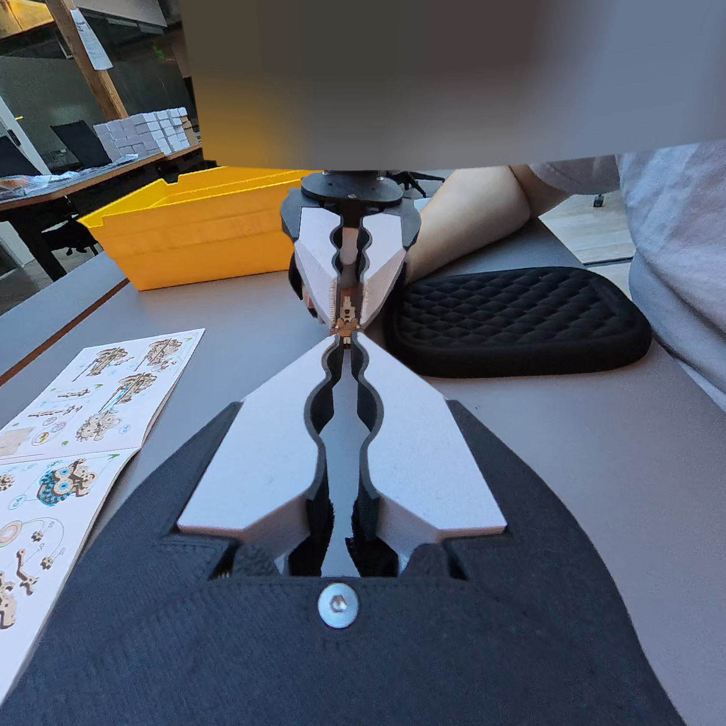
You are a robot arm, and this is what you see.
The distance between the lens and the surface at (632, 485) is 17.4 cm.
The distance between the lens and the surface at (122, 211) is 46.3 cm.
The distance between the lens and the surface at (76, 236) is 225.7 cm.
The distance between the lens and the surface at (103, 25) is 486.6 cm.
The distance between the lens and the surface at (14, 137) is 365.8 cm.
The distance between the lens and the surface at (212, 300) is 40.9 cm.
